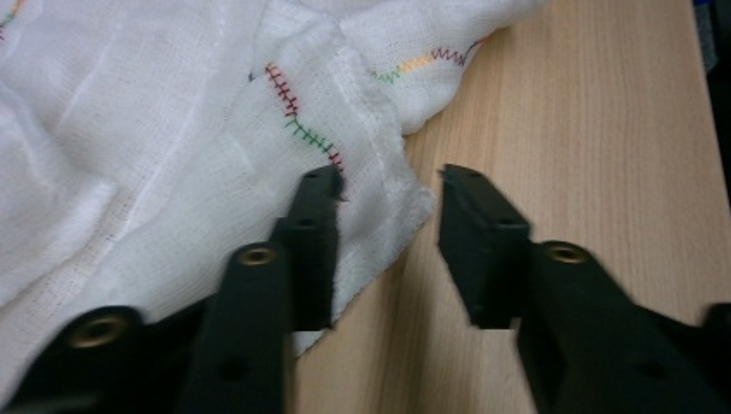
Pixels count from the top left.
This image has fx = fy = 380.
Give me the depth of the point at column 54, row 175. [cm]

11.8 cm

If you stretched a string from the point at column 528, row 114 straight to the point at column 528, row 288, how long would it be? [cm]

9.8 cm

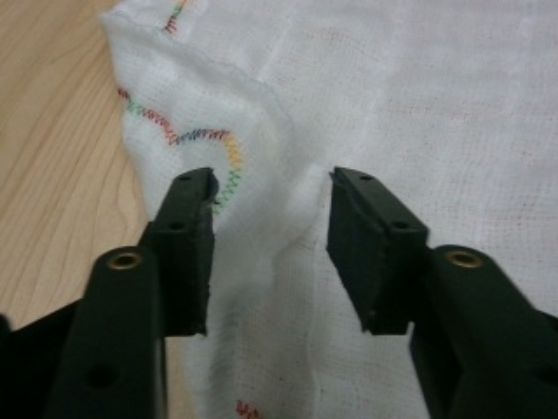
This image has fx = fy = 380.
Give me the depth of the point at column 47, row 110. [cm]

16.6 cm

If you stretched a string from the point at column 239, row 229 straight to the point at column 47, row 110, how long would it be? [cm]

12.3 cm

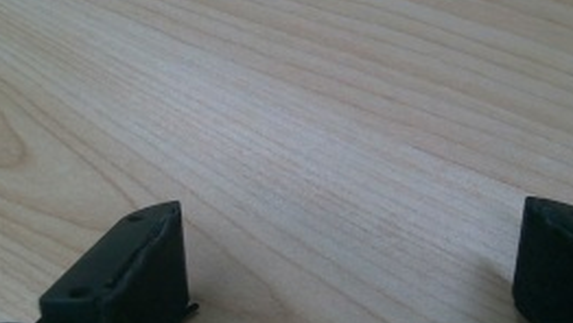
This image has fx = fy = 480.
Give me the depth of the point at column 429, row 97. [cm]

13.3 cm

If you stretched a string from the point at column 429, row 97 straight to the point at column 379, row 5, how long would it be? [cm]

4.0 cm

